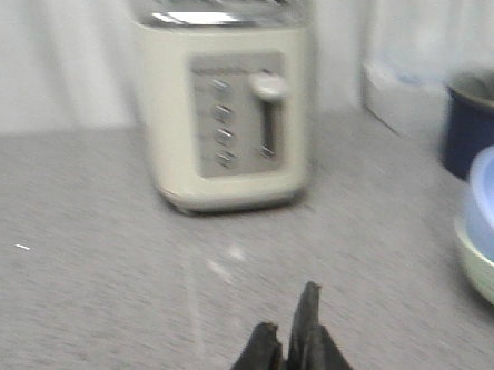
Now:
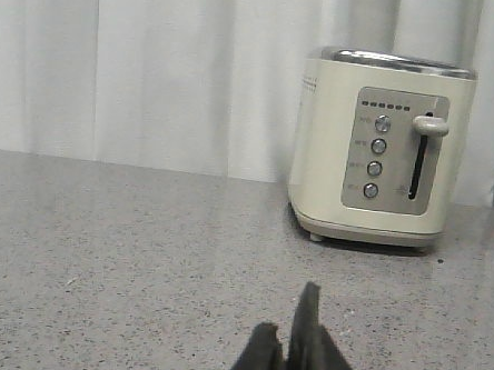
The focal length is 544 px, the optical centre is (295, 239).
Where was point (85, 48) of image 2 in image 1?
out of view
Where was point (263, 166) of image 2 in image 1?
[115, 107]
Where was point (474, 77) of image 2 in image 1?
[308, 23]
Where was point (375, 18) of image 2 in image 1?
out of view
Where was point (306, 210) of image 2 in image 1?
[169, 187]
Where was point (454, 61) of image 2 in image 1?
out of view
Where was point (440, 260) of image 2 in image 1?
[309, 207]
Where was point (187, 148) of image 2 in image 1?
[23, 105]
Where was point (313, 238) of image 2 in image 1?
[183, 211]
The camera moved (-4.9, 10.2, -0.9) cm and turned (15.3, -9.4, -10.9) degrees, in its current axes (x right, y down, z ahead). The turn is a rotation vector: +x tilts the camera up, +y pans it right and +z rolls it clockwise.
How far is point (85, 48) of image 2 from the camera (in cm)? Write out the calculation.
In image 1: out of view, so can't triangulate
Depth by eye ≈ 70.0 cm
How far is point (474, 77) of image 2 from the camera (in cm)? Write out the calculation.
In image 1: (308, 23)
Lens distortion: small
Without the rotation = (308, 23) rotated by (-15.3, 9.4, 10.9) degrees = (420, 189)
Disparity in y = 189 - 77 = 112 px
Pixels from centre = 189 - 239 = -50 px
Depth = (focal length · move down - pixels from centre · move ahead) / disparity = (544 · 10.2 - (-50) · (-0.9)) / 112 = (5548.8 - 45) / 112 = 5503.8 / 112 = 49.1 cm
